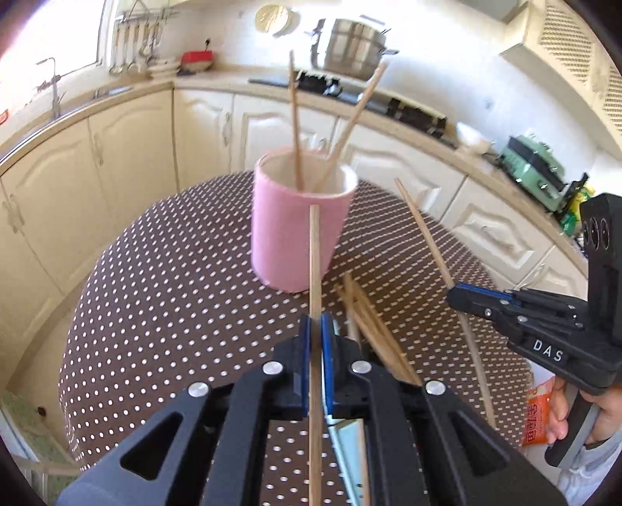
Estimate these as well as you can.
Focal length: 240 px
Question: between the dotted counter at (163, 296) and point (148, 400) which is further from camera
Answer: I'd go with the dotted counter at (163, 296).

Question: How far away does the pink cup at (296, 234) sit from the point where this was shot? Give it in mm.
Answer: Approximately 174 mm.

